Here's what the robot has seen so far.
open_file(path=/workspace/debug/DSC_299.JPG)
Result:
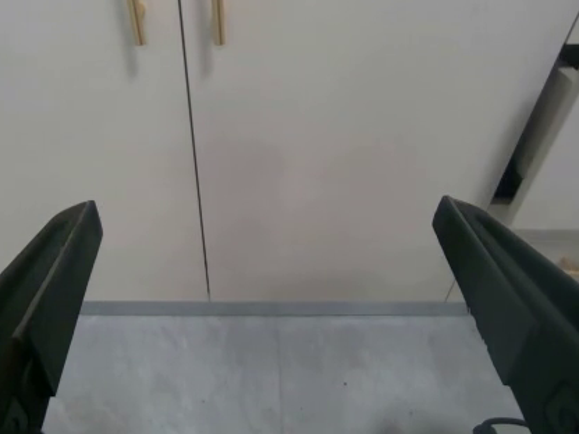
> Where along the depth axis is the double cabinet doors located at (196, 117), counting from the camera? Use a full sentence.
Relative to the camera, the double cabinet doors located at (196, 117) sit at a depth of 52.0 cm.
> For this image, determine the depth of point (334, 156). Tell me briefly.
Point (334, 156) has a depth from the camera of 57.6 cm.
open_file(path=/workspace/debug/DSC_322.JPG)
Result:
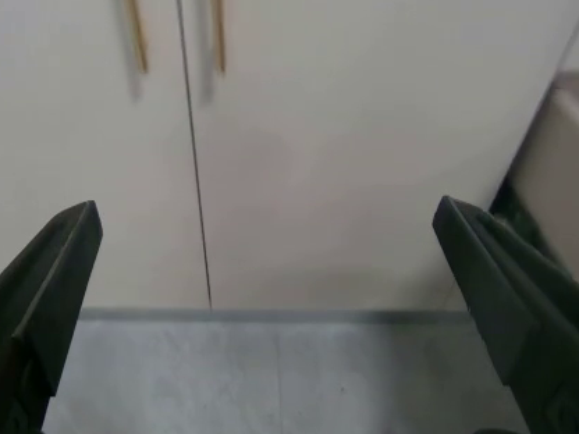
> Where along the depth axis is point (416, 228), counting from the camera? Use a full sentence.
The estimated depth of point (416, 228) from the camera is 67.0 cm.
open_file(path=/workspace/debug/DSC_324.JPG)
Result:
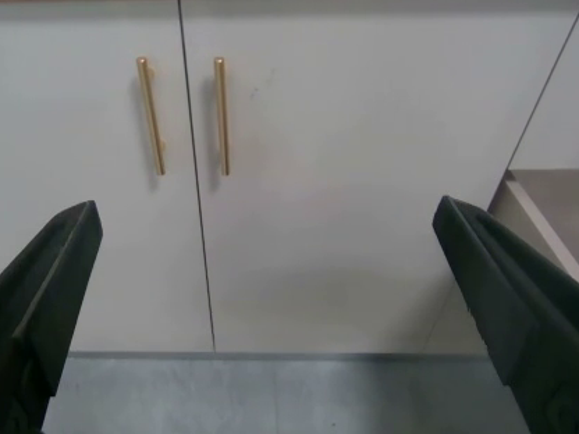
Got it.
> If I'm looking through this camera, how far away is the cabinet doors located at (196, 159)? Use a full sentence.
The cabinet doors located at (196, 159) have a depth from the camera of 55.4 cm.
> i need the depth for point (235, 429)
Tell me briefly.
From the lens, point (235, 429) is about 84.5 cm away.
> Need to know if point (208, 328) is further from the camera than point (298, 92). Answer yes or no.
Yes
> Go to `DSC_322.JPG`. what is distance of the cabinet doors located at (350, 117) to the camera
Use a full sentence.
In camera coordinates, the cabinet doors located at (350, 117) have a depth of 53.7 cm.
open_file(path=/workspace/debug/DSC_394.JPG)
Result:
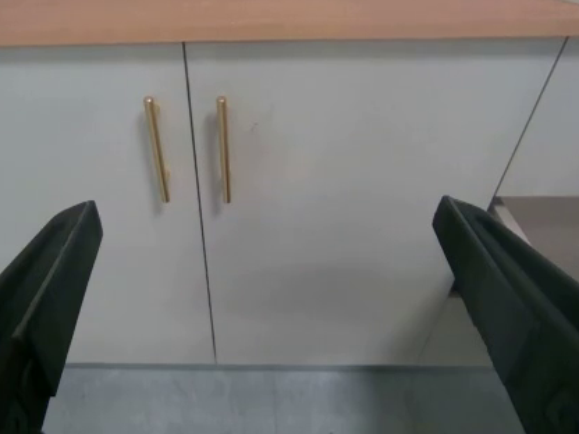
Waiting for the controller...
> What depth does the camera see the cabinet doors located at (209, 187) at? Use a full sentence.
The cabinet doors located at (209, 187) appear at a camera distance of 58.3 cm.
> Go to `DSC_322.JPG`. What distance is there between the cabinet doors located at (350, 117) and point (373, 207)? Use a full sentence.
The straight-line distance between the cabinet doors located at (350, 117) and point (373, 207) is 14.8 cm.
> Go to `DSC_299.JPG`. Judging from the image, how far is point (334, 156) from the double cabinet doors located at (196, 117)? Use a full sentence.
distance from point (334, 156) to the double cabinet doors located at (196, 117) is roughly 17.6 cm
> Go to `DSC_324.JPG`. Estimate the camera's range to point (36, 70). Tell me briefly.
The distance between the lens and point (36, 70) is 45.9 cm.
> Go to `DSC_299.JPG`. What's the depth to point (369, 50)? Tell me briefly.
Along the camera's viewing axis, point (369, 50) is 49.1 cm out.
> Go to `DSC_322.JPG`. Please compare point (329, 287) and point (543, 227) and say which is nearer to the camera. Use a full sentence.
Of point (543, 227) and point (329, 287), the one nearer the lens is point (543, 227).
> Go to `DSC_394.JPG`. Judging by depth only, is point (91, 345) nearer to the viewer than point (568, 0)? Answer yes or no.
No
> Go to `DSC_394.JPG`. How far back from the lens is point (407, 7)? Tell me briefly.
Point (407, 7) appears at a camera distance of 47.9 cm.
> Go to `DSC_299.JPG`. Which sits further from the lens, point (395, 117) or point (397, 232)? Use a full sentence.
Between point (397, 232) and point (395, 117), the one lying at greater depth is point (397, 232).
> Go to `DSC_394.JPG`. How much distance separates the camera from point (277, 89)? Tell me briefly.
Point (277, 89) appears at a camera distance of 50.1 cm.
